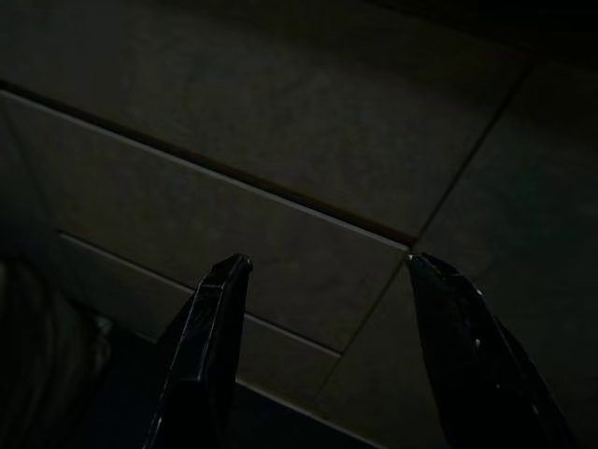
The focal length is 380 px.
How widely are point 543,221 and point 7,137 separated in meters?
0.537

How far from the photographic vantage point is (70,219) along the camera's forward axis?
0.497m

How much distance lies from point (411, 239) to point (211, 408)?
11.70 inches

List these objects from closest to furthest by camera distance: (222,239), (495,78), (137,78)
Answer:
(495,78) < (137,78) < (222,239)

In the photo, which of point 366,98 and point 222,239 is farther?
point 222,239

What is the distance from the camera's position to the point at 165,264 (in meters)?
0.497

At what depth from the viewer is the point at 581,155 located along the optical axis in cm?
25.0

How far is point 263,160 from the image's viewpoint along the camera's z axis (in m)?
0.325

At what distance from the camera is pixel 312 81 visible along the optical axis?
0.860ft

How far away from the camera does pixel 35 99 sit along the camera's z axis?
1.197 feet

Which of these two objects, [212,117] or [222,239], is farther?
[222,239]

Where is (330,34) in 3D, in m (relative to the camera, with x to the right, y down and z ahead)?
(0.018, -0.116, 0.236)

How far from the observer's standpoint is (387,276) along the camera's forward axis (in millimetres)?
382

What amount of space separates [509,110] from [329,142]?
124 millimetres

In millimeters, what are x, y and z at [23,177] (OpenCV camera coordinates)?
(-341, -52, 461)

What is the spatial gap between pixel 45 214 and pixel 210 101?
1.172ft

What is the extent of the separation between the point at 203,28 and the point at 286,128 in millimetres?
90

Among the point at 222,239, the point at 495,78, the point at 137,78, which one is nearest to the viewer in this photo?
the point at 495,78

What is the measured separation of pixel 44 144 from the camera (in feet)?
1.335

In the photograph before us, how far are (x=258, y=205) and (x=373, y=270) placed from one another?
13.3 centimetres

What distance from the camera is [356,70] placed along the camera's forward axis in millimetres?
249

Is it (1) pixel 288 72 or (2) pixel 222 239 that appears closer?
(1) pixel 288 72

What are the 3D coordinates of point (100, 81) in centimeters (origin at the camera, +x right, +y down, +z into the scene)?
(-17.1, -11.7, 32.1)
